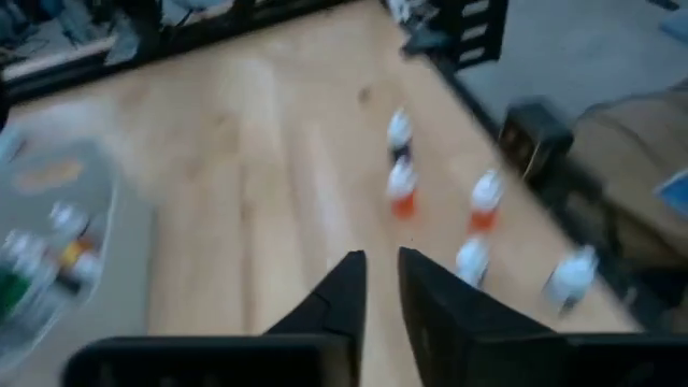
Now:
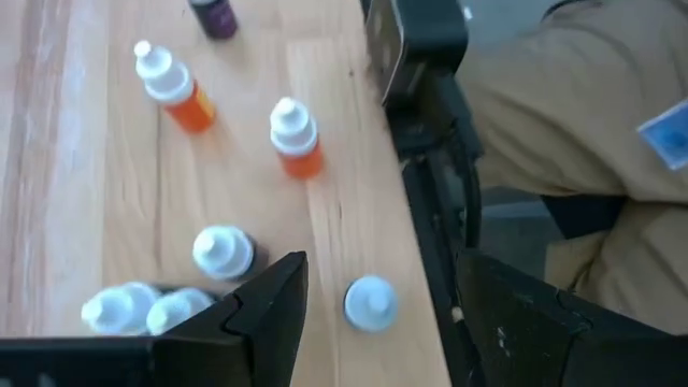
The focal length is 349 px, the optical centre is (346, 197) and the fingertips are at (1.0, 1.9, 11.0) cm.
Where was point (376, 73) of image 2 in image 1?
[514, 163]
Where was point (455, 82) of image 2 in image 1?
[568, 159]
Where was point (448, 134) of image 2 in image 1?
[577, 183]
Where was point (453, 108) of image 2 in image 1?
[573, 171]
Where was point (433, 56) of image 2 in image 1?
[555, 145]
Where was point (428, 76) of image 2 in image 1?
[552, 157]
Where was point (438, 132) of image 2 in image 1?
[568, 184]
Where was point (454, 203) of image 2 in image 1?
[592, 225]
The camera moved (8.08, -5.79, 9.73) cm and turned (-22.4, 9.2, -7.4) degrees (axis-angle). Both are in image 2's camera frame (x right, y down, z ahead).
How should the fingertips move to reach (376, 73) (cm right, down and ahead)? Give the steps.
In image 1: (514, 163)
Lens distortion: small
Without the rotation = (514, 163) rotated by (22.4, -9.2, 7.4) degrees = (475, 40)
Parallax in x = 475 - 376 = 99 px
Pixels from centre = 475 - 346 = 129 px
Depth = (focal length × move right - pixels from centre × move ahead) / parallax = (349 × 8.08 - 129 × 9.73) / 99 = (2819.92 - 1255.17) / 99 = 1564.75 / 99 = 15.8 cm
Right of the camera = (x - centre x) × depth / focal length = (376 - 346) × 15.8 / 349 = 1.4 cm
Down from the camera = (y - centre y) × depth / focal length = (73 - 197) × 15.8 / 349 = -5.6 cm
From the fingertips = (right, down, depth) - fingertips = (1.4, -5.6, 15.8) - (1.0, 1.9, 11.0) = (0.4, -7.5, 4.8) cm
Would closing now pinch that exact spot? no
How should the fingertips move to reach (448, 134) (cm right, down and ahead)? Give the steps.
In image 1: (577, 183)
Lens distortion: small
Without the rotation = (577, 183) rotated by (22.4, -9.2, 7.4) degrees = (526, 72)
Parallax in x = 526 - 448 = 78 px
Pixels from centre = 526 - 346 = 180 px
Depth = (focal length × move right - pixels from centre × move ahead) / parallax = (349 × 8.08 - 180 × 9.73) / 78 = (2819.92 - 1751.4) / 78 = 1068.52 / 78 = 13.7 cm
Right of the camera = (x - centre x) × depth / focal length = (448 - 346) × 13.7 / 349 = 4.0 cm
Down from the camera = (y - centre y) × depth / focal length = (134 - 197) × 13.7 / 349 = -2.5 cm
From the fingertips = (right, down, depth) - fingertips = (4.0, -2.5, 13.7) - (1.0, 1.9, 11.0) = (3.0, -4.4, 2.7) cm
Would closing now pinch that exact spot? no
